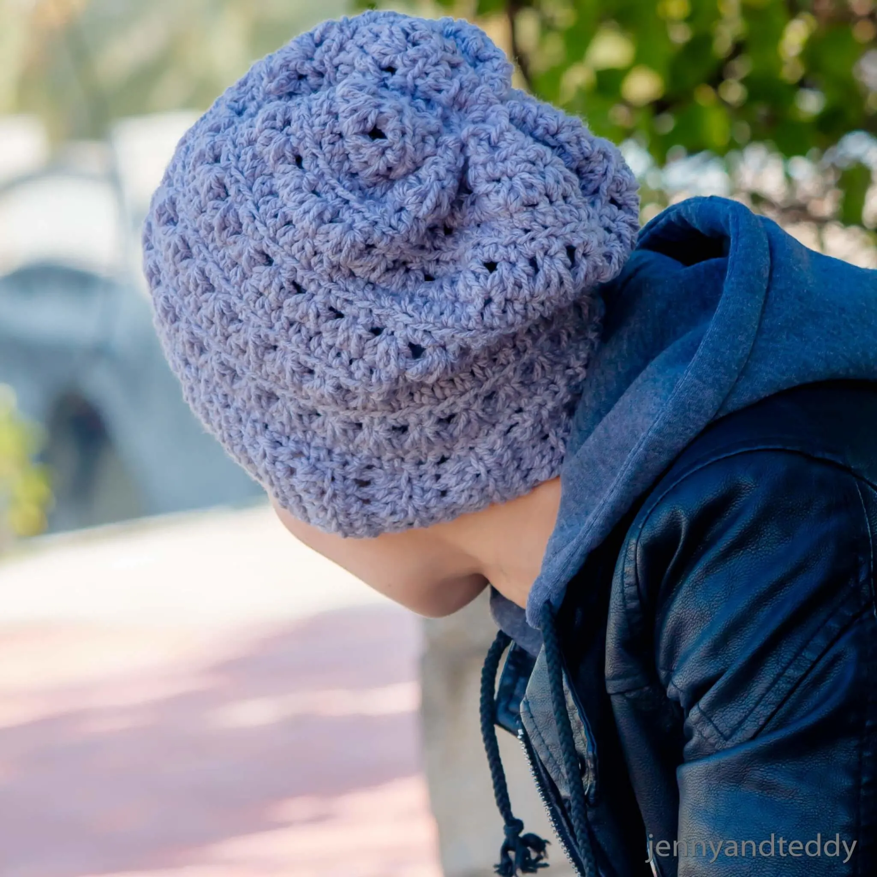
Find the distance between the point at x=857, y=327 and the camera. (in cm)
Approx. 93.8 centimetres
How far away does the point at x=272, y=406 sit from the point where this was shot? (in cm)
Approx. 101.7 centimetres
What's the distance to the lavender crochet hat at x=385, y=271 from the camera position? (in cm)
Approx. 96.4 centimetres
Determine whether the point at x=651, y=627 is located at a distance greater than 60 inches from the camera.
No
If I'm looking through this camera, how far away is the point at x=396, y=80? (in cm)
Approx. 97.4 centimetres
